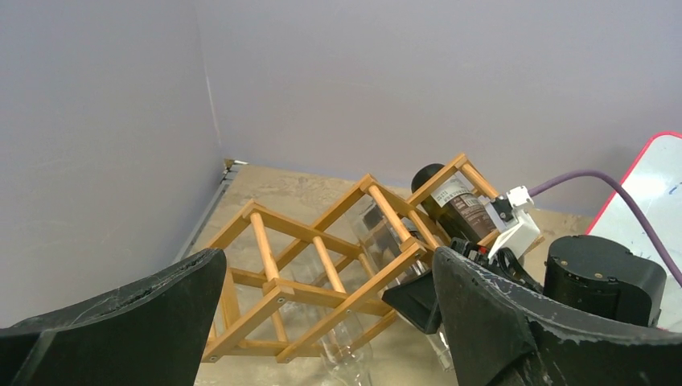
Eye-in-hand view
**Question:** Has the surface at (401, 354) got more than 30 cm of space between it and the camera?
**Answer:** yes

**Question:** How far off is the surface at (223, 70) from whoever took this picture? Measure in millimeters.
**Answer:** 682 mm

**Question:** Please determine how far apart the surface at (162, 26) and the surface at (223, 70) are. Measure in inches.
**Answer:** 5.9 in

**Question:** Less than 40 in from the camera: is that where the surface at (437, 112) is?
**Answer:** yes

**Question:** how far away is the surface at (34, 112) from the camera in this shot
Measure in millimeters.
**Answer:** 364 mm

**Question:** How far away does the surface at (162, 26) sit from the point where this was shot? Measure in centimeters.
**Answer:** 53.9 cm

